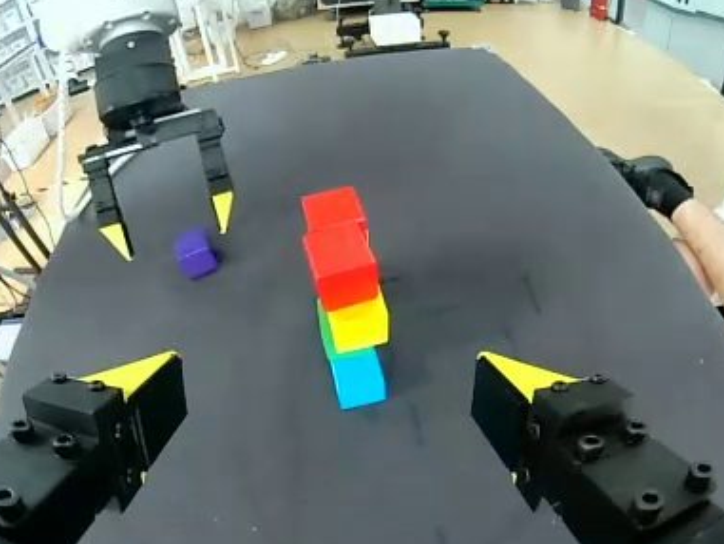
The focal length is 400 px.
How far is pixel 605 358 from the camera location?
26.2 cm

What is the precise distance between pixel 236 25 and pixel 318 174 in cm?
391.2

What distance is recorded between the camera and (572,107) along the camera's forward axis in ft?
6.562

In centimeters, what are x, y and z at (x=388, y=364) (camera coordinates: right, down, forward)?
(1.9, 6.6, 28.3)

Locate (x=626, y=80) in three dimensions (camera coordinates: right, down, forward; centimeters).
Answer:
(197.9, -131.5, 223.8)

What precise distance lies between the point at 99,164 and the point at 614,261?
468mm

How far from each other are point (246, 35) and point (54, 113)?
1954 mm

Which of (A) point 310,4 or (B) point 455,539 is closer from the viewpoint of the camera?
(B) point 455,539

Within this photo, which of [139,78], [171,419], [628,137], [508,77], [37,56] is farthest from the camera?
[37,56]

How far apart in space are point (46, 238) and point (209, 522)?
6.615 feet

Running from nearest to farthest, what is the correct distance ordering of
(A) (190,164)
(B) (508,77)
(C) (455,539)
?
(C) (455,539) < (A) (190,164) < (B) (508,77)

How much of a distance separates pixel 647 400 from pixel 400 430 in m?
0.186

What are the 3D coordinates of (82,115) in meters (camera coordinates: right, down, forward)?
(-2.281, -1.207, 2.510)

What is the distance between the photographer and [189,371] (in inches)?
11.21

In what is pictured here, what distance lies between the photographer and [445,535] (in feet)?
0.660

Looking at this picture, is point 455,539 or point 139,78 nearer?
point 455,539

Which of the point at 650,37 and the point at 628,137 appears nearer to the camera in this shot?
the point at 628,137

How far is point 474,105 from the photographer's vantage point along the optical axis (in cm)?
50.8

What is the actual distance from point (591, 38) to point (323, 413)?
3.972 metres

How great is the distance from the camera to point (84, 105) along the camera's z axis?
264.5 centimetres

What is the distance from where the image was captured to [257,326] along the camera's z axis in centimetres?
31.1

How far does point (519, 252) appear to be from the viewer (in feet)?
1.108

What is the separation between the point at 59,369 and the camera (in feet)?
0.923
